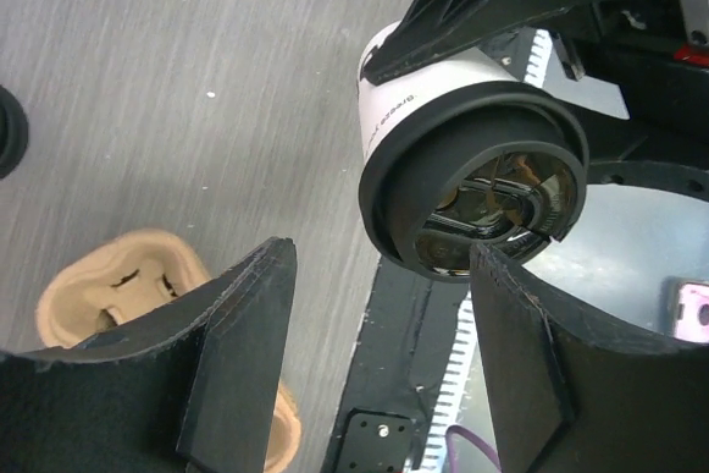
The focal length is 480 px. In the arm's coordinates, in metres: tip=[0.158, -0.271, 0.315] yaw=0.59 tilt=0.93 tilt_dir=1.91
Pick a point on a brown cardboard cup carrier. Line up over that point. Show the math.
Brown cardboard cup carrier: at (142, 270)
Where the gripper would land: (279, 212)
Gap right in the picture ≈ -0.106 m
Gap up in the picture ≈ -0.042 m
Picture right, in the arm's axes = (cos(yaw), sin(yaw)) = (cos(0.59), sin(0.59)) = (0.831, 0.556)
Picture up, in the arm's axes = (-sin(yaw), cos(yaw)) = (-0.556, 0.831)
Move = gap right × picture right + gap up × picture up = -0.106 × (0.831, 0.556) + (-0.042) × (-0.556, 0.831) = (-0.065, -0.094) m
Goal = tip + move = (0.158, -0.271) + (-0.065, -0.094) = (0.093, -0.365) m
Distance to move = √((-0.065)² + (-0.094)²) = 0.114 m
Already lined up (within 0.02 m)? 0.114 ≥ 0.02, so no
